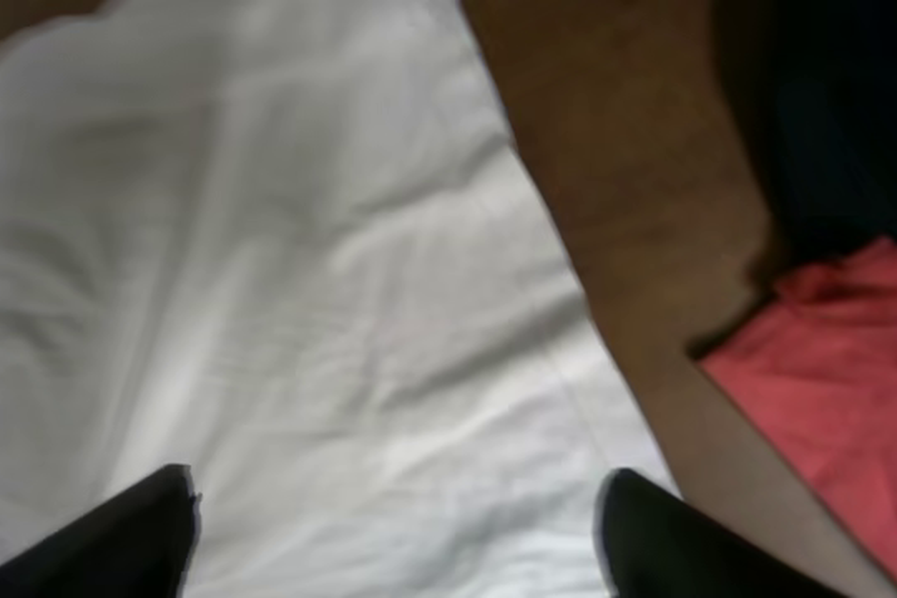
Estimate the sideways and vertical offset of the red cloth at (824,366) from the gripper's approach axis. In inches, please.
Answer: Right: 7.0 inches / down: 1.8 inches.
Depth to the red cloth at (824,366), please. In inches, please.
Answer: About 8.7 inches.
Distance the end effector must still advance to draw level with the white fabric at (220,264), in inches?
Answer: About 9.1 inches.
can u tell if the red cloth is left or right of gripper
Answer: Right.
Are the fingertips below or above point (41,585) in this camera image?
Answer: Above.
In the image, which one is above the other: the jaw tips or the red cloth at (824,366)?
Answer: The red cloth at (824,366).
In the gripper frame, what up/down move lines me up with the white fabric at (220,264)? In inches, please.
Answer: Down: 1.8 inches.
